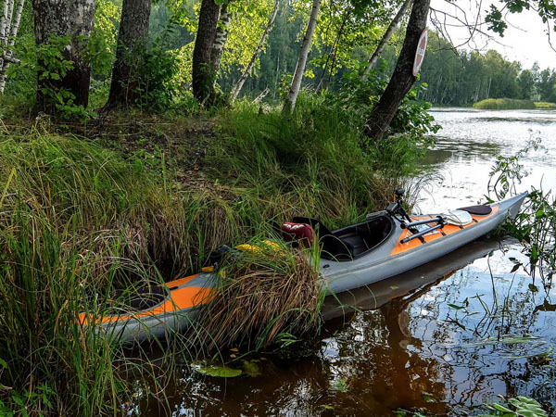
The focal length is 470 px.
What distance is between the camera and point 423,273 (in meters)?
5.08

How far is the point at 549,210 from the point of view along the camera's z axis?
18.3 ft

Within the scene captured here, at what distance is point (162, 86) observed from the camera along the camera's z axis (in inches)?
264

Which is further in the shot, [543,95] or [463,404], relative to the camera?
[543,95]

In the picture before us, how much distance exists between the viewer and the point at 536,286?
15.4ft

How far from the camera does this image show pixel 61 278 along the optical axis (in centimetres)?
220

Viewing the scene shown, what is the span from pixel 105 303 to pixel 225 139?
3880 mm

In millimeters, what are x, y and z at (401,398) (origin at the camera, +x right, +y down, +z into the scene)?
(767, 1174, 2910)

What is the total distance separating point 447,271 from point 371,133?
247 cm

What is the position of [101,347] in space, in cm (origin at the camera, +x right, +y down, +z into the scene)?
(-88, 69, 235)

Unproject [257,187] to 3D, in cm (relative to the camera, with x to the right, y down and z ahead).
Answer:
(-22, -22, 497)

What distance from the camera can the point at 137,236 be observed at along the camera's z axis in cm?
383

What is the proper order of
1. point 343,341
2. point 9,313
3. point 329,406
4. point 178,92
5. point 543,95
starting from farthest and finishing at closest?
1. point 543,95
2. point 178,92
3. point 343,341
4. point 329,406
5. point 9,313

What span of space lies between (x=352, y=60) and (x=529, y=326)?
5567 millimetres

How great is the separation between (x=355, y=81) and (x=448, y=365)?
4.97 metres

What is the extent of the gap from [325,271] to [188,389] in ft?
5.37

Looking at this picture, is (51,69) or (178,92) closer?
(51,69)

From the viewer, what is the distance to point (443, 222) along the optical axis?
5.39 meters

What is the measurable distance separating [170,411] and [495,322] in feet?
9.02

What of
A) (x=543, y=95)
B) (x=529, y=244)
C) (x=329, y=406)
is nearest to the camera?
(x=329, y=406)

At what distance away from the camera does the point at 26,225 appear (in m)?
2.23

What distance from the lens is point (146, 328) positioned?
245 centimetres

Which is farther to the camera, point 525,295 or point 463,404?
point 525,295
